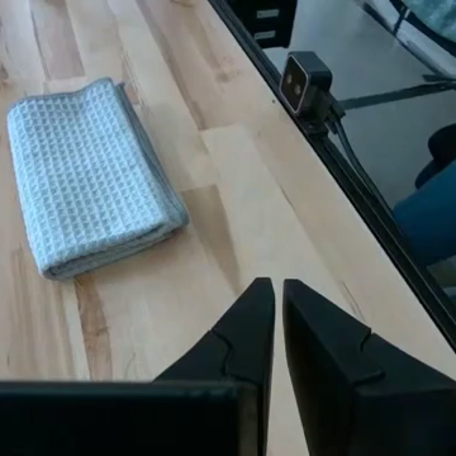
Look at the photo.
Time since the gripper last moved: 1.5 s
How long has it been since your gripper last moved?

1.5 seconds

Range to the towel at (x=90, y=171)? Reply in plain English.

Measured from the camera, the towel at (x=90, y=171) is 32.4cm away.

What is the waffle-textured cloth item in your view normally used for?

It is normally used for drying or wiping things.

Tell me how wide the towel at (x=90, y=171) is. Reply in plain English.

The towel at (x=90, y=171) measures 11.1cm across.

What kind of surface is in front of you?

It is a light-coloured wooden tabletop with visible grain.

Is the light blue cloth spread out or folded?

It is folded into a neat, layered rectangle.

